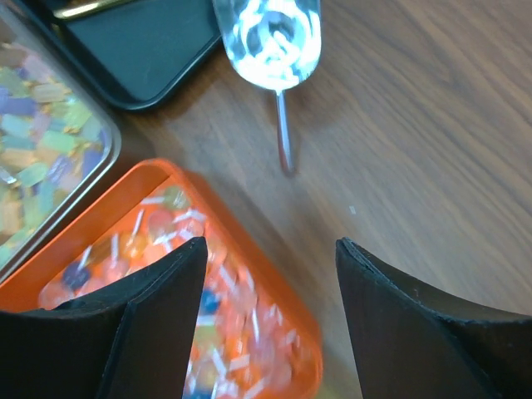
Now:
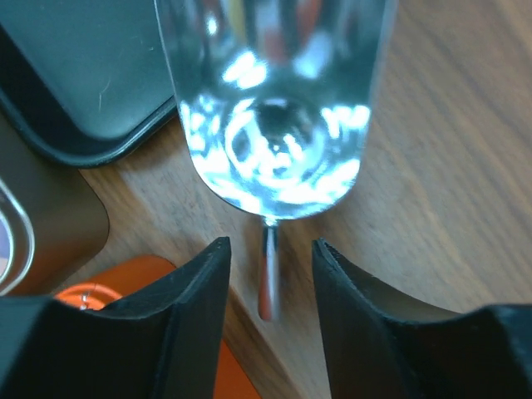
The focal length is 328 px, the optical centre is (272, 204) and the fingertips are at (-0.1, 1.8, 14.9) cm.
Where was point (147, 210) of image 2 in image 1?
[179, 141]
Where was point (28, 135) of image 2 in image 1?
[105, 96]
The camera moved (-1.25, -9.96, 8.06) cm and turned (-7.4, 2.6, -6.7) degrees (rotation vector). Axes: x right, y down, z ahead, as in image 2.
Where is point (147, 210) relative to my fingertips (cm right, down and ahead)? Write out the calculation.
Same point in image 1: (179, 141)
Lens distortion: small
Without the rotation = (179, 141) rotated by (7.4, -2.6, 6.7) degrees = (170, 83)
Parallax in y = 83 − 210 = -127 px
Pixels from centre = 83 − 204 = -121 px
Depth = (focal length × move down − pixels from centre × move ahead) ÷ parallax = (328 × (-9.96) − (-121) × 8.06) ÷ (-127) = (-3266.88 − (-975.26)) ÷ (-127) = -2291.62 ÷ (-127) = 18.0 cm
Right of the camera = (x − centre x) × depth ÷ focal length = (147 − 272) × 18.0 ÷ 328 = -6.9 cm
Down from the camera = (y − centre y) × depth ÷ focal length = (210 − 204) × 18.0 ÷ 328 = 0.3 cm
Offset = (right, down, depth) − fingertips = (-6.9, 0.3, 18.0) − (-0.1, 1.8, 14.9) = (-6.8, -1.5, 3.1) cm
If I closed now, would that point be between the fingertips? no
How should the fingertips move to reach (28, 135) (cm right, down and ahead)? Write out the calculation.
Same point in image 1: (105, 96)
Lens distortion: small
Without the rotation = (105, 96) rotated by (7.4, -2.6, 6.7) degrees = (93, 22)
Parallax in y = 22 − 135 = -113 px
Pixels from centre = 22 − 204 = -182 px
Depth = (focal length × move down − pixels from centre × move ahead) ÷ parallax = (328 × (-9.96) − (-182) × 8.06) ÷ (-113) = (-3266.88 − (-1466.92)) ÷ (-113) = -1799.96 ÷ (-113) = 15.9 cm
Right of the camera ≈ -12.0 cm
Down from the camera ≈ -3.4 cm
Offset = (right, down, depth) − fingertips = (-12.0, -3.4, 15.9) − (-0.1, 1.8, 14.9) = (-11.9, -5.2, 1.0) cm
If I closed now, would that point be between the fingertips? no
